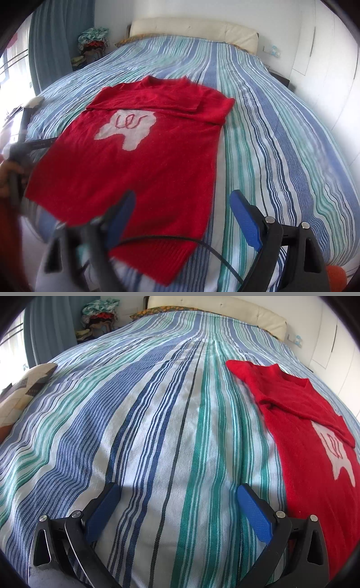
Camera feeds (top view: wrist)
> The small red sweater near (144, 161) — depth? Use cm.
Roughly 21.9 centimetres.
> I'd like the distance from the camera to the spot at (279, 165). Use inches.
Roughly 9.2 inches.
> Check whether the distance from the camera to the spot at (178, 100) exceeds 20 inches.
no
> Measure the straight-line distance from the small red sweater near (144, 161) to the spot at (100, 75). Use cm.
77.2 centimetres
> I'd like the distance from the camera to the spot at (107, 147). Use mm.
Around 237 millimetres.
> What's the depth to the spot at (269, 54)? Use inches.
45.6 inches.
